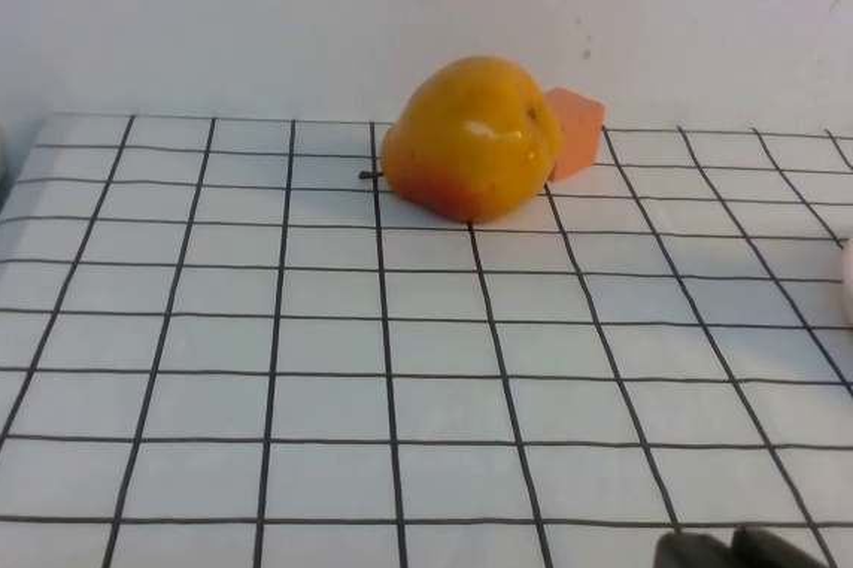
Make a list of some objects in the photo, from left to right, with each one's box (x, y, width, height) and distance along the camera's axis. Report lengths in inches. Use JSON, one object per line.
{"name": "yellow toy fruit", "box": [380, 57, 182, 167], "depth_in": 17.4}
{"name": "orange block", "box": [544, 88, 61, 94], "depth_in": 20.2}

